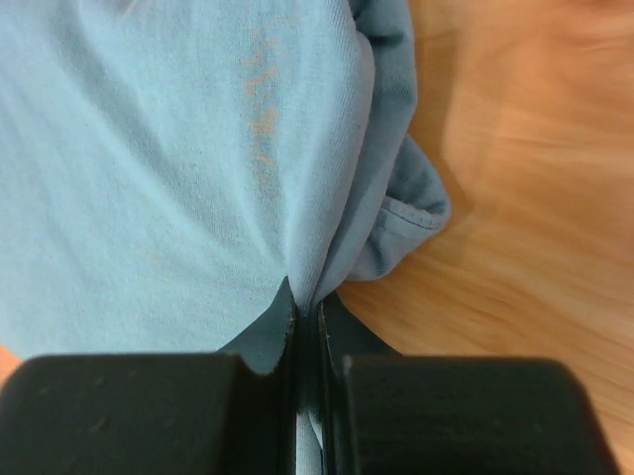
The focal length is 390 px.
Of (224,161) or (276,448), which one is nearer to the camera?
(276,448)

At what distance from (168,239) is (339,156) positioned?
3.81 inches

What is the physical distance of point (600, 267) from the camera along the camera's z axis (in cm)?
11.2

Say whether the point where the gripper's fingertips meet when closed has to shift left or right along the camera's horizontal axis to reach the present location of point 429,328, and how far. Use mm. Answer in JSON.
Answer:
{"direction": "right", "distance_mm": 44}

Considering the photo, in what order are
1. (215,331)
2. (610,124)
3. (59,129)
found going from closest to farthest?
(610,124), (215,331), (59,129)

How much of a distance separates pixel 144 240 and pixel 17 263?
12.1 cm

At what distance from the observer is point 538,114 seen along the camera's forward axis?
0.363 ft

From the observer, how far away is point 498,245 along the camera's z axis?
12.4 centimetres

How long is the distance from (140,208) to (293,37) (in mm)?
106

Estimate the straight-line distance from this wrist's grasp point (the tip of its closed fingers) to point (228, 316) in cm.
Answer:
4.3

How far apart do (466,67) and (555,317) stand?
0.274ft

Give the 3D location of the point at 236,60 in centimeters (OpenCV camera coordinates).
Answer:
(-2.8, -6.5, 14.2)

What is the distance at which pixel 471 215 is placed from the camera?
12.6cm

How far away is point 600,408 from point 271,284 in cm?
11.9

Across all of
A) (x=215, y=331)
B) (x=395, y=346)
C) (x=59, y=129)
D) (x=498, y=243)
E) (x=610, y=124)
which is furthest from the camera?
(x=59, y=129)

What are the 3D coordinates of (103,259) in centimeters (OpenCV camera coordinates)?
(-11.1, 1.3, 20.2)

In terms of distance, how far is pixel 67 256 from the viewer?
216mm

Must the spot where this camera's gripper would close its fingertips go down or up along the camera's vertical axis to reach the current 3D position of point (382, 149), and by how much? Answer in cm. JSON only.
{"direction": "up", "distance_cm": 4.8}

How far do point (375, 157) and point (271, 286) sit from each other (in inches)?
2.58

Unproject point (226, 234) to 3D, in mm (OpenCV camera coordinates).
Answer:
(-35, -1, 158)

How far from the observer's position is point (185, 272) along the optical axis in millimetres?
175

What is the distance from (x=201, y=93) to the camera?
0.501 ft

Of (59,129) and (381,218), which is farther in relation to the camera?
(59,129)

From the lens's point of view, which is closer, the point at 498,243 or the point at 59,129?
the point at 498,243

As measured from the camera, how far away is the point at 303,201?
4.87 inches

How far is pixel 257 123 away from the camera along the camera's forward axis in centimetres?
14.3

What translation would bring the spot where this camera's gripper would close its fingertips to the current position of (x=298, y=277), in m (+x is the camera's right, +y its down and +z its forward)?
(-0.003, -0.007, -0.027)
